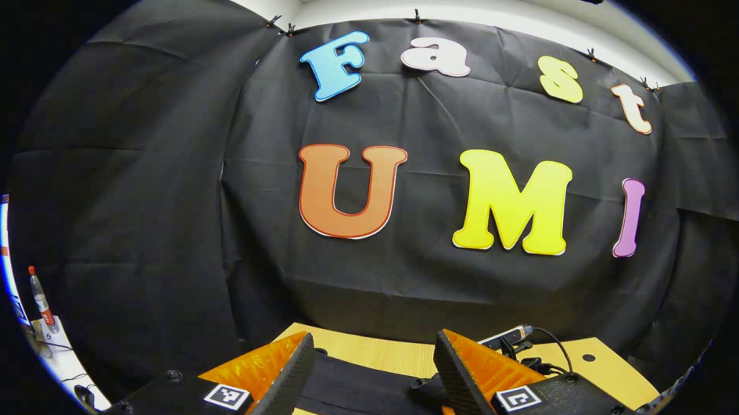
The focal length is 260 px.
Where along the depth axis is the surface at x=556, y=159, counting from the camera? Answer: about 51.4 centimetres
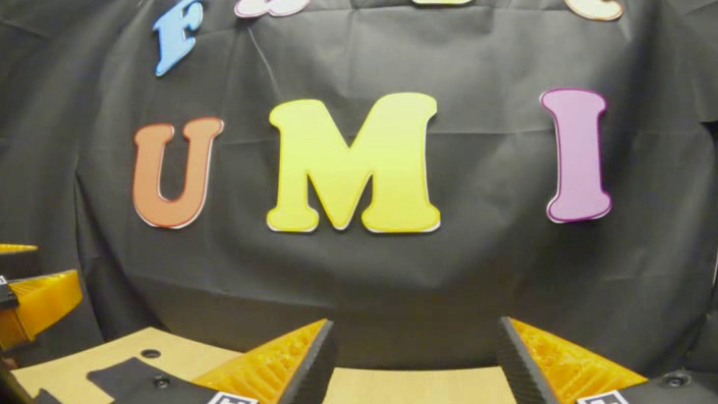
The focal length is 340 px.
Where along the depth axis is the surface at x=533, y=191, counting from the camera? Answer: about 55.0 centimetres
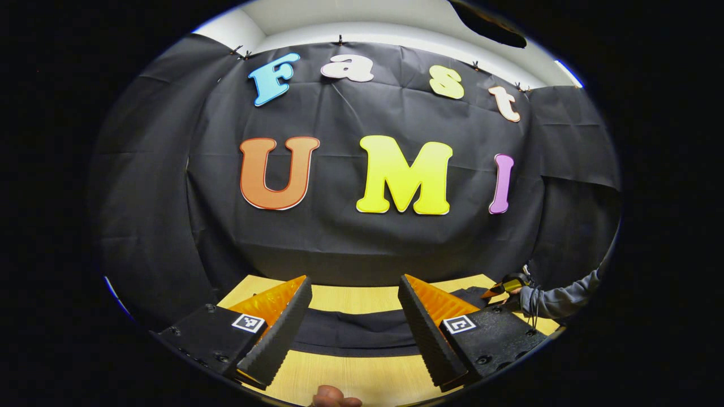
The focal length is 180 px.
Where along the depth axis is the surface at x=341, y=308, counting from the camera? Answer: about 47.6 centimetres
